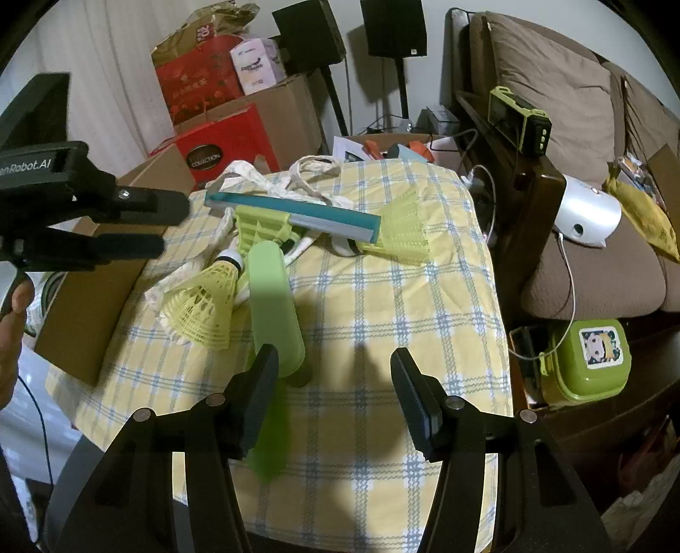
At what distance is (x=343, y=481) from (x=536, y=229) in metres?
0.448

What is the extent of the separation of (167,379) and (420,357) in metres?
0.202

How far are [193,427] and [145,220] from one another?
0.309 ft

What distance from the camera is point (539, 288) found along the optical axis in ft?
1.252

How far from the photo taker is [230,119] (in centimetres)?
49.5

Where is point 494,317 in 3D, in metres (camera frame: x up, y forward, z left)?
(-0.027, 0.171, -0.123)

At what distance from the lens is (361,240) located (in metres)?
0.181

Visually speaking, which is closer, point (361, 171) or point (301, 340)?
point (301, 340)

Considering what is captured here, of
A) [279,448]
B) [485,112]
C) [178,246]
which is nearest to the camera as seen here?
[279,448]

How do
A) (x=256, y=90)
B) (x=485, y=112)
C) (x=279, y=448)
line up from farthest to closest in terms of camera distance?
1. (x=256, y=90)
2. (x=485, y=112)
3. (x=279, y=448)

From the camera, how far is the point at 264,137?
59.9cm

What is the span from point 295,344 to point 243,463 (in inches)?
3.59

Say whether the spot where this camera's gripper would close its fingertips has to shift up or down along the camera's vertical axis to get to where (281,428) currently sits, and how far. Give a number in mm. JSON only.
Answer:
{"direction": "down", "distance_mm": 56}

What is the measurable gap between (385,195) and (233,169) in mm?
159

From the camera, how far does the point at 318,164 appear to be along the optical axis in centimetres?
32.3

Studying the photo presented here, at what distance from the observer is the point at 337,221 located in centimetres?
18.8

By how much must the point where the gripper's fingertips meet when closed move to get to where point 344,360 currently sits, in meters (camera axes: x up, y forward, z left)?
(-0.015, 0.039, -0.006)

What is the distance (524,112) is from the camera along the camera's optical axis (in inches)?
10.56

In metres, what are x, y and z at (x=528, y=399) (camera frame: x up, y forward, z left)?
(-0.308, 0.493, -0.513)

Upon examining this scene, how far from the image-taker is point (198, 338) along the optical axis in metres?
0.193

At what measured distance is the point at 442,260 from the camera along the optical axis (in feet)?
0.657

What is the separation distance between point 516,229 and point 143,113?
3.118 feet

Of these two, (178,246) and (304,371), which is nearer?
(304,371)

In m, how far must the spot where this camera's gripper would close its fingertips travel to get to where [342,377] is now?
0.041

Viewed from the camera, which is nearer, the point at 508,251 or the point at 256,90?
the point at 508,251

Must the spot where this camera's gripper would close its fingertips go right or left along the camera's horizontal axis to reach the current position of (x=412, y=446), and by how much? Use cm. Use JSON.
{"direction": "right", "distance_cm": 4.4}

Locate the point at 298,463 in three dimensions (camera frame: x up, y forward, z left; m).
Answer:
(-0.109, 0.130, 0.021)
